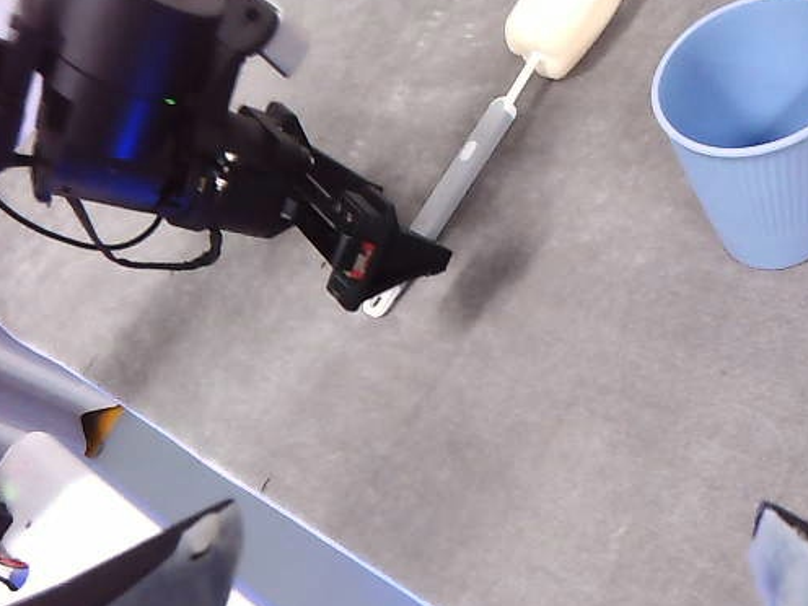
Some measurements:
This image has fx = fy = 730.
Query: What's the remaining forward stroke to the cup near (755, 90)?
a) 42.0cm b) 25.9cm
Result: b
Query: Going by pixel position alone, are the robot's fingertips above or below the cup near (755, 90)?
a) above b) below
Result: b
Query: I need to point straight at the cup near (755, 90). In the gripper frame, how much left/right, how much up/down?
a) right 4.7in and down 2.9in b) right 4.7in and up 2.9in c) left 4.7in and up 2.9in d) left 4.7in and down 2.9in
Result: b
